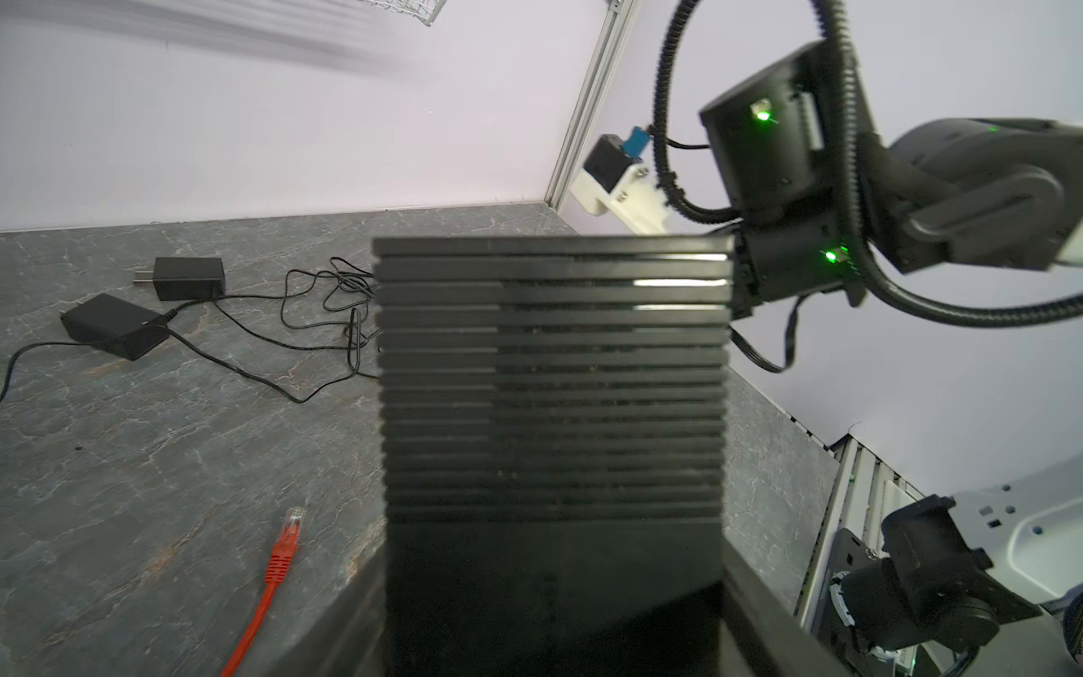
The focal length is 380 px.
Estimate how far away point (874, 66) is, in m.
0.52
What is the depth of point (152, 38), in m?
0.37
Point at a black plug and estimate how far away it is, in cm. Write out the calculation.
Pixel: (186, 278)
Opposite edges: (134, 278), (224, 278)
Span in pixels = 224 − 134 = 90 px
Actual span ≈ 8.7 cm
Depth = focal length × actual span / span in pixels = 380 × 8.7 / 90 = 36.7 cm
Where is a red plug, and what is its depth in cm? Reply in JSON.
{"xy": [284, 551], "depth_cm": 25.7}
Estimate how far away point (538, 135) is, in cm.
77.7
